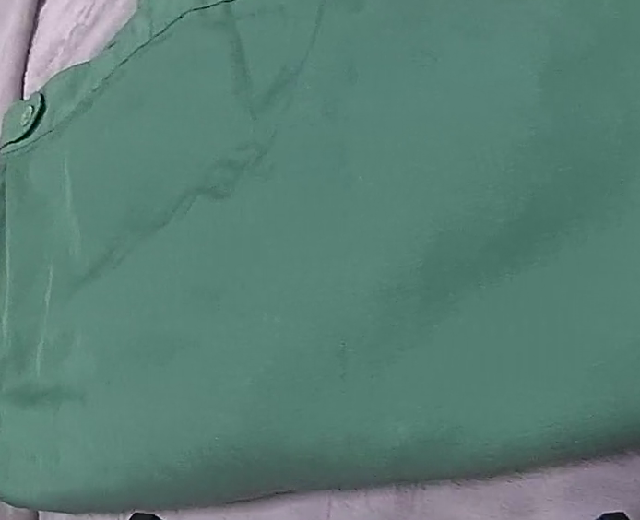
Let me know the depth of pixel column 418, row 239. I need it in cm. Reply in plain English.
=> Measured from the camera, pixel column 418, row 239 is 18.9 centimeters away.
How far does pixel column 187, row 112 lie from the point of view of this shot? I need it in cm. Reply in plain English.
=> Pixel column 187, row 112 is at a depth of 27.1 centimeters.
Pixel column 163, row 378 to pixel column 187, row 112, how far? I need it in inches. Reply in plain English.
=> The vector from pixel column 163, row 378 to pixel column 187, row 112 has a length of 5.0 inches.
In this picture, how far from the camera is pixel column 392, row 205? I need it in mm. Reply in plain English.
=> From the lens, pixel column 392, row 205 is about 197 millimeters away.
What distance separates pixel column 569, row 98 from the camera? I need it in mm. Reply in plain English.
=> The camera is separated from pixel column 569, row 98 by 171 millimeters.
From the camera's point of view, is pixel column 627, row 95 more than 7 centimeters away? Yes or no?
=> Yes
